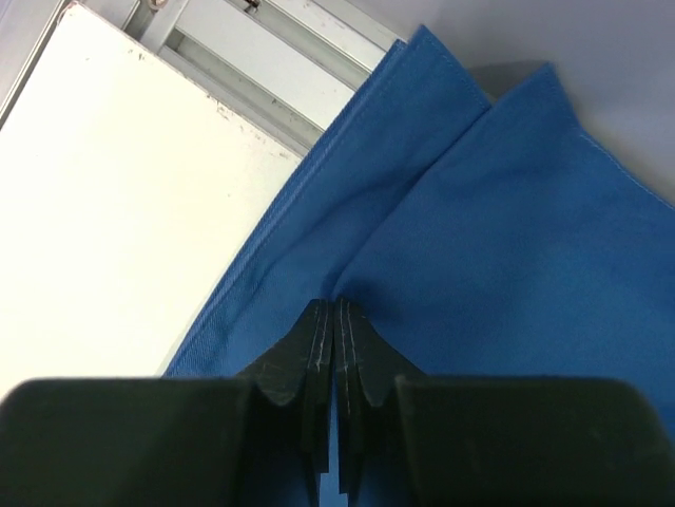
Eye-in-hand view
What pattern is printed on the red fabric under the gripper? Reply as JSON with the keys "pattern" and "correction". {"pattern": null, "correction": "The fabric is blue, not red, and it looks plain with no printed pattern."}
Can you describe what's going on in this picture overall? A dark two-fingered gripper reaches in from the bottom edge, its tips together over a piece of blue cloth. The cloth is folded over itself and lies beside a white board with worn edges. Pale metal rails run across the top, and a plain greyish surface fills the upper right.
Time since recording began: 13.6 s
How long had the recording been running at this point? The recording had been running for 13.6 s.
Can you measure the slotted metal strip at column 243, row 63 to the drape at column 506, row 243? Measure in millimeters. No need to be exact. Just about 122 mm.
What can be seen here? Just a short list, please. Blue cloth, white board, metal rails, greyish surface, dark gripper fingers
